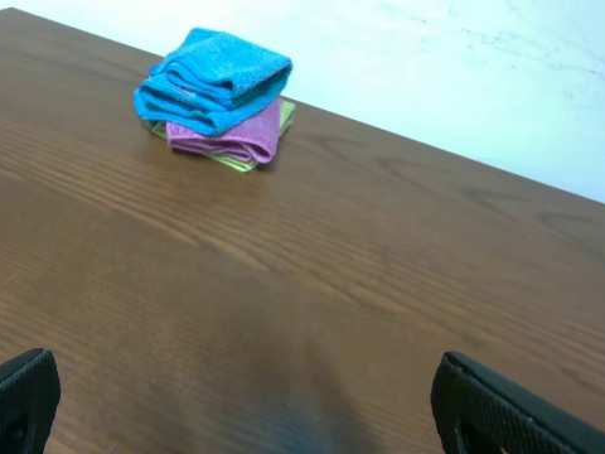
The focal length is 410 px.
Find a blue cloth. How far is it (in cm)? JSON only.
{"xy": [218, 80], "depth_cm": 38.0}
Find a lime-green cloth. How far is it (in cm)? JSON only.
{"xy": [156, 126], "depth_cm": 42.6}
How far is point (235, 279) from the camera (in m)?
0.315
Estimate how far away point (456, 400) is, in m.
0.086
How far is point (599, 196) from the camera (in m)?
0.573
